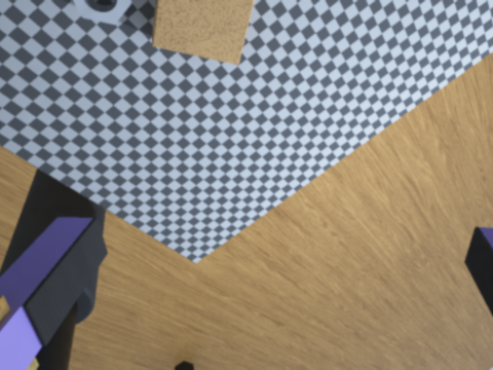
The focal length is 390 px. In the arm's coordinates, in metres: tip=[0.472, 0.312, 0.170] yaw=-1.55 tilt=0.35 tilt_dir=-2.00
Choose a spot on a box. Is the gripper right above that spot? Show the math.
Box: pixel (202, 27)
Spot straight below the gripper: (198, 7)
Error right in the picture: about 0.001 m
Error up in the picture: about -0.013 m
Picture right, in the arm's axes = (cos(yaw), sin(yaw)) = (cos(-1.55), sin(-1.55)) = (0.021, -1.000)
Picture up, in the arm's axes = (-sin(yaw), cos(yaw)) = (1.000, 0.021)
Move = error right * picture right + error up * picture up = 0.001 * (0.021, -1.000) + (-0.013) * (1.000, 0.021) = (-0.013, -0.001) m
New position = tip + move = (0.472, 0.312) + (-0.013, -0.001) = (0.459, 0.311) m
Distance to move = sqrt((-0.013)^2 + (-0.001)^2) = 0.013 m
Lined up (within 0.02 m)? 0.013 < 0.02, so yes
